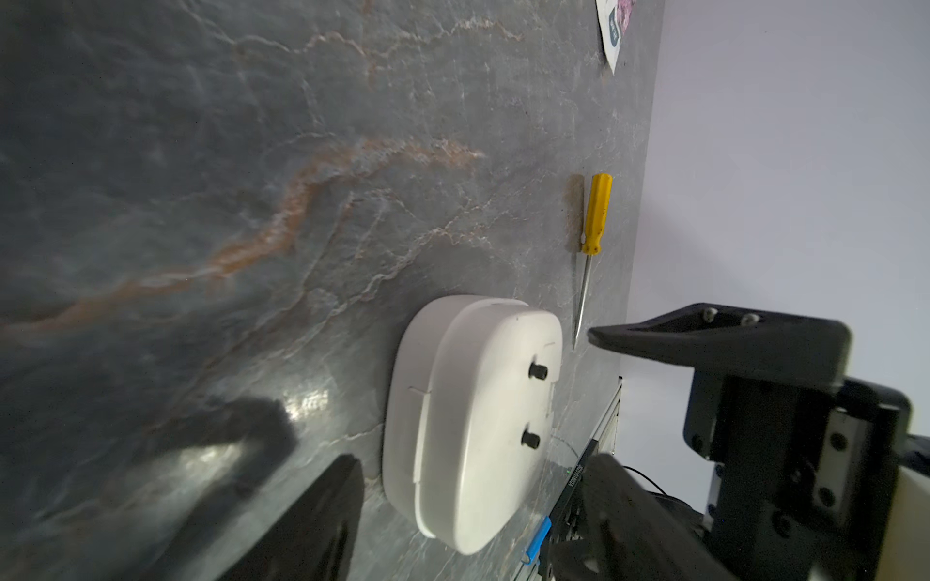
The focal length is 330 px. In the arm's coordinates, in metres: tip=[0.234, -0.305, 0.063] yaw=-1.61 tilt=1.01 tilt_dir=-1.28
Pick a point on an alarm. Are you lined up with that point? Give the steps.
Alarm: at (472, 427)
Going straight down, the gripper lands at: (364, 419)
Gap right in the picture ≈ 0.013 m
Gap up in the picture ≈ 0.004 m
Picture right, in the arm's axes = (cos(yaw), sin(yaw)) = (cos(-1.61), sin(-1.61)) = (-0.039, -0.999)
Picture up, in the arm's axes = (-sin(yaw), cos(yaw)) = (0.999, -0.039)
Move = gap right * picture right + gap up * picture up = 0.013 * (-0.039, -0.999) + 0.004 * (0.999, -0.039) = (0.003, -0.013) m
Target = tip + move = (0.234, -0.305) + (0.003, -0.013) = (0.237, -0.318) m
Length of the move = sqrt(0.003^2 + (-0.013)^2) = 0.013 m
Lined up (within 0.02 m)? 0.013 < 0.02, so yes
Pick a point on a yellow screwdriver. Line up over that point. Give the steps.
Yellow screwdriver: at (596, 211)
Going straight down, the gripper lands at: (364, 419)
Gap right in the picture ≈ 0.243 m
Gap up in the picture ≈ 0.074 m
Picture right, in the arm's axes = (cos(yaw), sin(yaw)) = (cos(-1.61), sin(-1.61)) = (-0.039, -0.999)
Picture up, in the arm's axes = (-sin(yaw), cos(yaw)) = (0.999, -0.039)
Move = gap right * picture right + gap up * picture up = 0.243 * (-0.039, -0.999) + 0.074 * (0.999, -0.039) = (0.064, -0.246) m
Target = tip + move = (0.234, -0.305) + (0.064, -0.246) = (0.298, -0.551) m
Length of the move = sqrt(0.064^2 + (-0.246)^2) = 0.254 m
Lined up before moving (within 0.02 m)? 0.254 >= 0.02, so no
